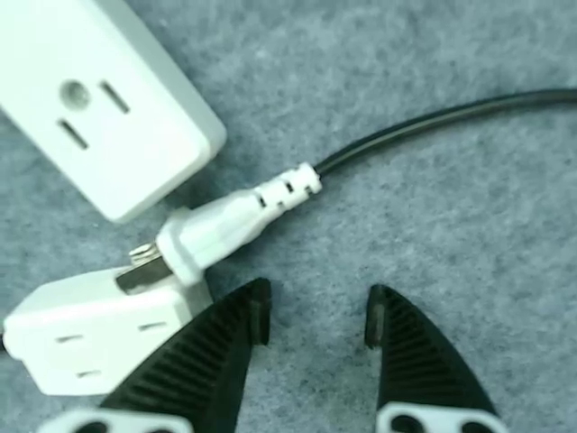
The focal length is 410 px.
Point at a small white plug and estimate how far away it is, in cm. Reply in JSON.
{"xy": [196, 238], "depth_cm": 9.0}
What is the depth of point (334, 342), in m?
0.127
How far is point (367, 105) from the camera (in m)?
0.097
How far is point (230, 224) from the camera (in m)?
0.091
